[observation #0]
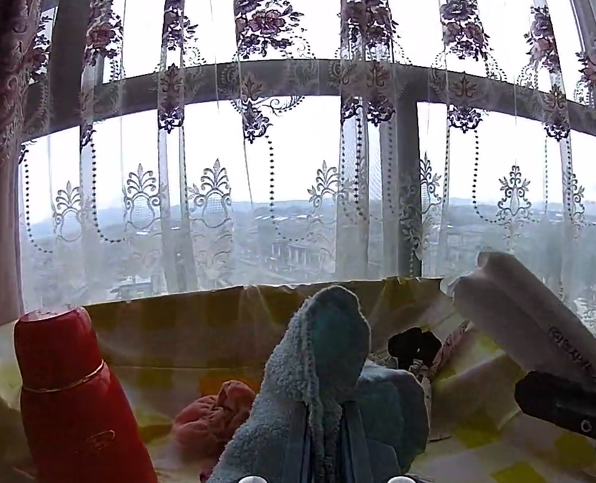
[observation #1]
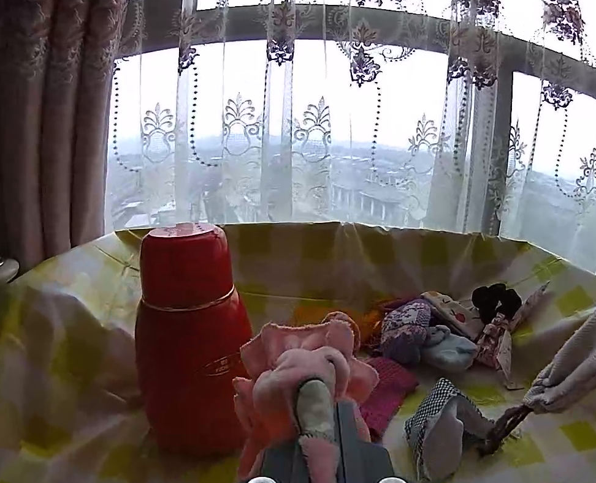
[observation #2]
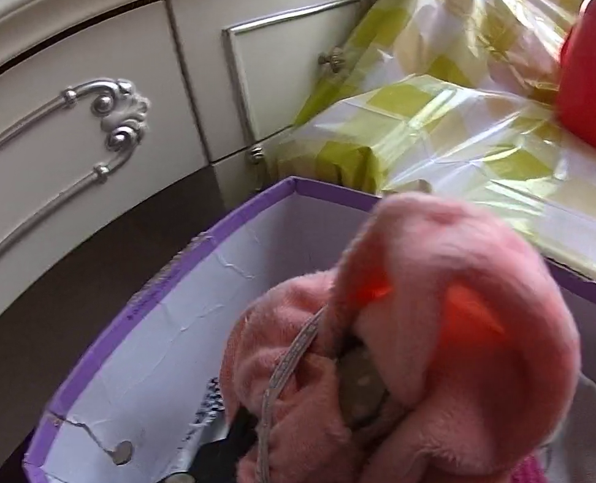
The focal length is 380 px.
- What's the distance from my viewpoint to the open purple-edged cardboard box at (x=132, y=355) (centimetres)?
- 19.2 cm
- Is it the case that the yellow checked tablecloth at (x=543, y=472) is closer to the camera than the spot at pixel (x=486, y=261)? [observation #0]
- no
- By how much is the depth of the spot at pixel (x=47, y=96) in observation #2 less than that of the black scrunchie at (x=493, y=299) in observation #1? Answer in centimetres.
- 36.0 cm
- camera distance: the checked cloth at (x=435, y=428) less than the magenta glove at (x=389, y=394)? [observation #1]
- yes
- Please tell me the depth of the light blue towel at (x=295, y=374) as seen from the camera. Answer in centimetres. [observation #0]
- 10.9 cm
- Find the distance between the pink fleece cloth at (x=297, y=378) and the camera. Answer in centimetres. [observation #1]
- 11.6 cm
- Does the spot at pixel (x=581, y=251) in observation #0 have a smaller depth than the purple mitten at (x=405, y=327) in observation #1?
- no
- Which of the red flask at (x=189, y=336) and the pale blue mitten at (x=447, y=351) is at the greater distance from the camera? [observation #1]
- the pale blue mitten
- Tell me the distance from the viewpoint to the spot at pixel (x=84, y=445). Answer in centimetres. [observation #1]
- 32.2 cm
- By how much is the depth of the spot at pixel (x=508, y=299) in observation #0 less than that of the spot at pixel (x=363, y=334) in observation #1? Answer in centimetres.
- 42.9 cm
